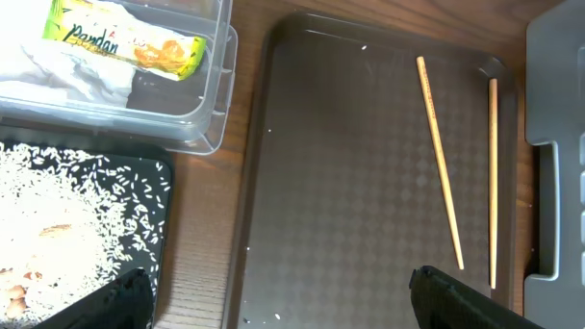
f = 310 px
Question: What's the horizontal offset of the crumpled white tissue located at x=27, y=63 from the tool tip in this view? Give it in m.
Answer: Left by 0.219 m

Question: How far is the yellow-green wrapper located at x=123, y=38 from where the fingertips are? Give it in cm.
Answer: About 29.3 cm

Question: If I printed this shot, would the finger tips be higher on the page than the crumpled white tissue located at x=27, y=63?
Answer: No

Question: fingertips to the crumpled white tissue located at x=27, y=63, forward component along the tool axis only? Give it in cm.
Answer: About 21.2 cm

